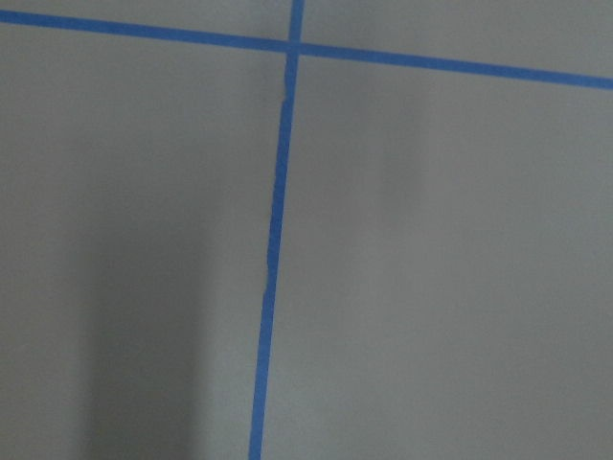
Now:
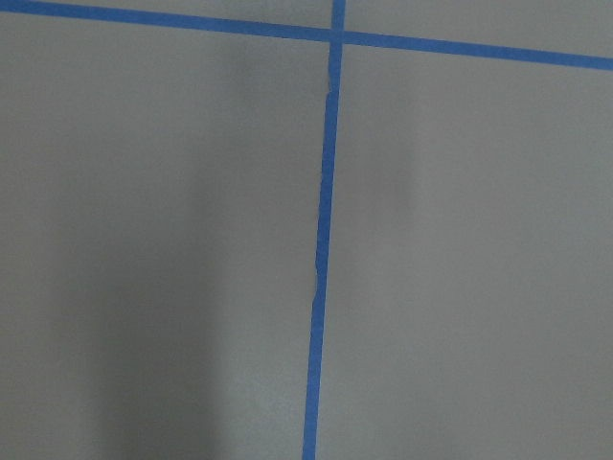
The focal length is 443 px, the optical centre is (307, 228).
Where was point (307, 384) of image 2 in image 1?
[256, 373]
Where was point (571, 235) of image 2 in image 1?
[513, 240]
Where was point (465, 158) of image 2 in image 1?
[412, 164]
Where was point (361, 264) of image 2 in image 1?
[310, 261]
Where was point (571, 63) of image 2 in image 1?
[517, 77]
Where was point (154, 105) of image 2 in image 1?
[121, 108]
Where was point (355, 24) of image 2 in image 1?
[311, 37]
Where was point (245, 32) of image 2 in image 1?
[208, 42]
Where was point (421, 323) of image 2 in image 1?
[366, 319]
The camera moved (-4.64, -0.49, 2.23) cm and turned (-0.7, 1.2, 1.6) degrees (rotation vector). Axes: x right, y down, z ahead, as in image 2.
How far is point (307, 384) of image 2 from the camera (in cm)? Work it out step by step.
Match in image 1: (256, 373)
Lens distortion: small
Corrected for the turn = (256, 373) rotated by (0.7, -1.2, -1.6) degrees = (251, 369)
Shift in x = 251 - 307 = -56 px
Pixels from centre = 251 - 307 = -56 px
Depth = (focal length · move right - pixels from centre · move ahead) / shift = (443 · (-4.64) - (-56) · 2.23) / (-56) = (-2055.52 - (-124.88)) / (-56) = -1930.64 / (-56) = 34.5 cm
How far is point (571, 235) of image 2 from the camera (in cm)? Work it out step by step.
Match in image 1: (513, 240)
Lens distortion: small
Corrected for the turn = (513, 240) rotated by (0.7, -1.2, -1.6) degrees = (502, 229)
Shift in x = 502 - 571 = -69 px
Pixels from centre = 502 - 307 = 195 px
Depth = (focal length · move right - pixels from centre · move ahead) / shift = (443 · (-4.64) - 195 · 2.23) / (-69) = (-2055.52 - 434.85) / (-69) = -2490.37 / (-69) = 36.1 cm
